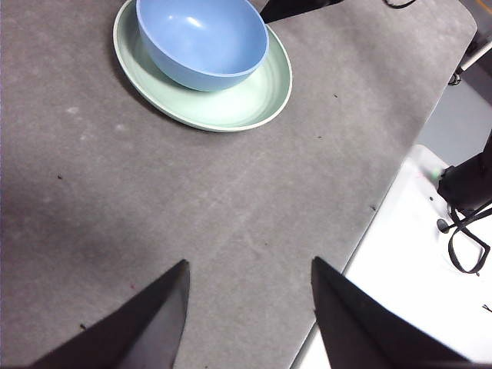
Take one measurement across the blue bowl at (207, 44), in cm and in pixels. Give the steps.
Physical span ≈ 13.2 cm
Edge pixels: (144, 45), (268, 45)
Apparent span = 268 − 144 = 124 px
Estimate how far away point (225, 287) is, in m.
0.312
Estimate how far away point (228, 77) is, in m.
0.345
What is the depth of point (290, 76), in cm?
42.3
